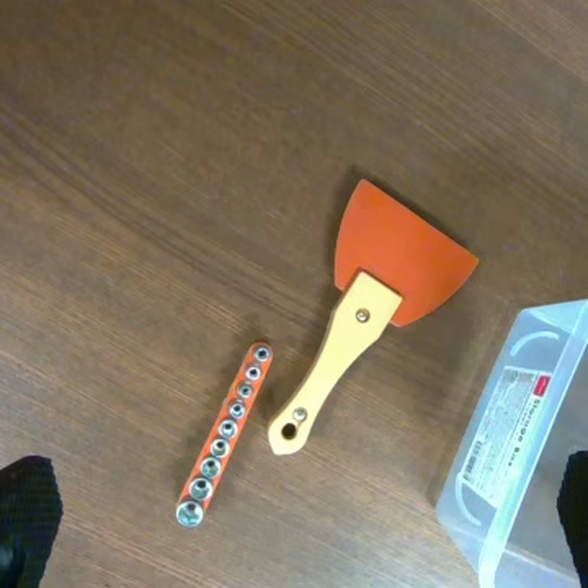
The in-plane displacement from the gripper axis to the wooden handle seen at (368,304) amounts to 1.4 in right and 3.4 in down.
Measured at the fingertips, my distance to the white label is 9.7 in.
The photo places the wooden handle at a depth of 13.8 in.
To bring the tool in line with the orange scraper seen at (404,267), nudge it right.
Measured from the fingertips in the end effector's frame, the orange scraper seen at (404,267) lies 2.4 in right, 2.7 in down and 10.1 in forward.
